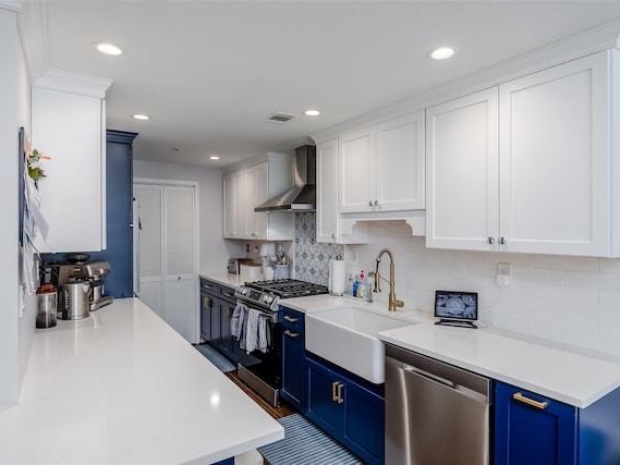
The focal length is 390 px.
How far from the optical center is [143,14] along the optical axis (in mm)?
1542

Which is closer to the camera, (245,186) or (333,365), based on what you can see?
(333,365)

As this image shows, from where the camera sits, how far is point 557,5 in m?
1.46

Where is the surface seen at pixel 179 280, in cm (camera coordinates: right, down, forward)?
(-167, 61, 502)

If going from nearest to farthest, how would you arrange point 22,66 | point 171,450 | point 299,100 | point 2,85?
1. point 171,450
2. point 2,85
3. point 22,66
4. point 299,100

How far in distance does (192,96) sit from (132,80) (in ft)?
1.21

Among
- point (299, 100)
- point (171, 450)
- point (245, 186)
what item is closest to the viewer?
point (171, 450)

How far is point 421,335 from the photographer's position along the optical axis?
2169 millimetres

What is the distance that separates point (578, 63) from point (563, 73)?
62 millimetres

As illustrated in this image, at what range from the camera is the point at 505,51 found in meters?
1.83

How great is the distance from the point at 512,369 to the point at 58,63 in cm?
259

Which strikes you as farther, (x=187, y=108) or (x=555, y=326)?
(x=187, y=108)

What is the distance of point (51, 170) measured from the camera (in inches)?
82.8

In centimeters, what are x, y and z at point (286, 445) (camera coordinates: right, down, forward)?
(-16, 145, 266)

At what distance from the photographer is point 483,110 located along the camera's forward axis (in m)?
2.08

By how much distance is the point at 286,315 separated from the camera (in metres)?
3.18

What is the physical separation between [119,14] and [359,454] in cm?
263

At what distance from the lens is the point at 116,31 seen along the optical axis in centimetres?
167

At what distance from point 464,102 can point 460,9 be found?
2.51ft

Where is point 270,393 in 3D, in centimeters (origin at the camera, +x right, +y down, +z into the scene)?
(-33, 138, 334)

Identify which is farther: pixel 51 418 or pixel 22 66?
pixel 22 66

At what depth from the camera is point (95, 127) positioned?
7.25ft

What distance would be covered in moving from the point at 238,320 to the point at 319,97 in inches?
87.1
